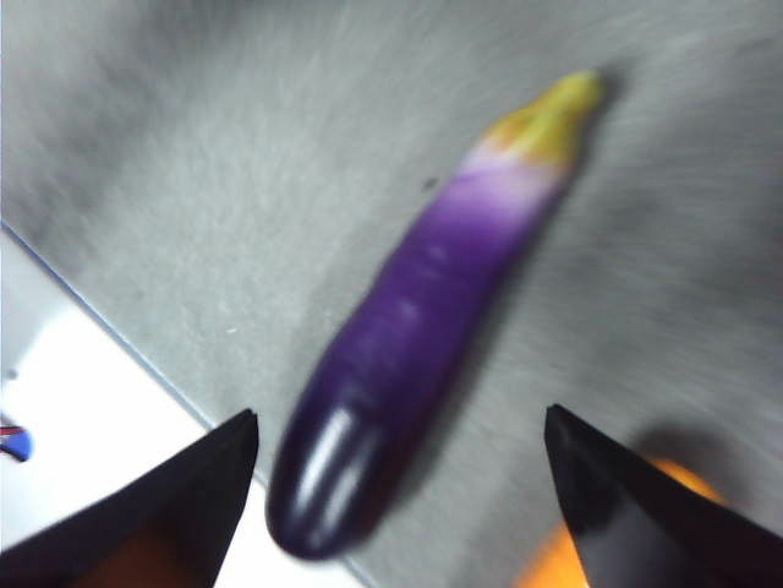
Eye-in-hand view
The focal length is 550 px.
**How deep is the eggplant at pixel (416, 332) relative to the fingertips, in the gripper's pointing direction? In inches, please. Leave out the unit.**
2.5

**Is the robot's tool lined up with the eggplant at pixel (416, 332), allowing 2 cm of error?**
yes

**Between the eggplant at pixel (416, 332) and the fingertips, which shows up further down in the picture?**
the fingertips

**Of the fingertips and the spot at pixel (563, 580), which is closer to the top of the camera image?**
the fingertips

